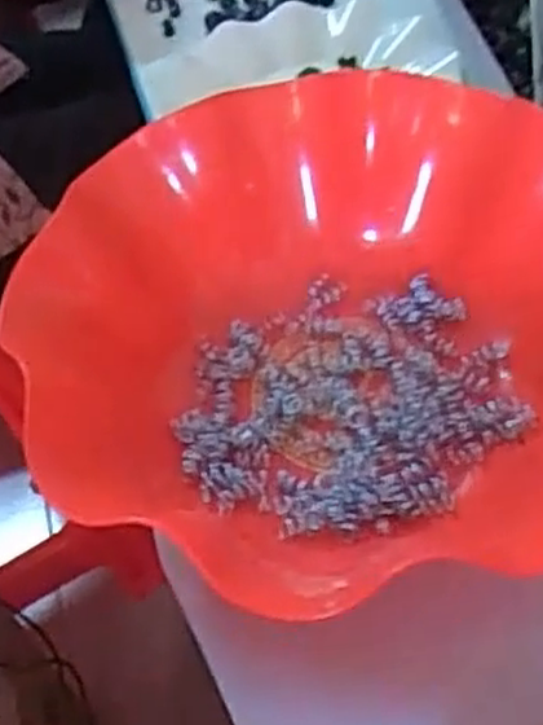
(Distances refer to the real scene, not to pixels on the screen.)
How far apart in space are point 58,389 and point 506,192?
0.192 metres

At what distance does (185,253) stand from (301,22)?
366 millimetres

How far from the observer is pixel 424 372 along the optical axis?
0.370m

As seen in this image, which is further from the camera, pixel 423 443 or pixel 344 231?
pixel 344 231

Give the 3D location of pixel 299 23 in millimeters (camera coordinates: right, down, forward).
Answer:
(20, -244, 688)

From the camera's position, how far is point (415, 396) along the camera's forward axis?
363 millimetres

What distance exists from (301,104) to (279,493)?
17.0cm

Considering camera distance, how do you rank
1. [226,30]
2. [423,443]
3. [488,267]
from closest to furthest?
[423,443] → [488,267] → [226,30]

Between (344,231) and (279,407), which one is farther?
(344,231)

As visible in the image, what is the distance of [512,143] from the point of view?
1.240 feet

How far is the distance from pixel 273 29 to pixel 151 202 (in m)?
0.331

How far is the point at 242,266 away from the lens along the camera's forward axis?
0.396 metres

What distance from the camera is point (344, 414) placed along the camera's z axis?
36.2cm

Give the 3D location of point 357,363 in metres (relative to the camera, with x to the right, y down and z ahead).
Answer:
(0.034, 0.000, 0.376)

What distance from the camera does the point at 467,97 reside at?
38.8cm

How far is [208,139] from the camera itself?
39.7 cm

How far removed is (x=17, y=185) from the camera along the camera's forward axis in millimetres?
737

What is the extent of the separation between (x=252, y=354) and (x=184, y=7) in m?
0.442

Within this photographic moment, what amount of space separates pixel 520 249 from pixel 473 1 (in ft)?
1.073

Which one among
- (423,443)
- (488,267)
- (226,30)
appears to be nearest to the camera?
(423,443)

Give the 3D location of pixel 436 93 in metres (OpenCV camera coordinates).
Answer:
(0.068, -0.110, 0.391)

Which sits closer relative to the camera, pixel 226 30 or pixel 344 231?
pixel 344 231

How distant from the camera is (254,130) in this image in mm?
403
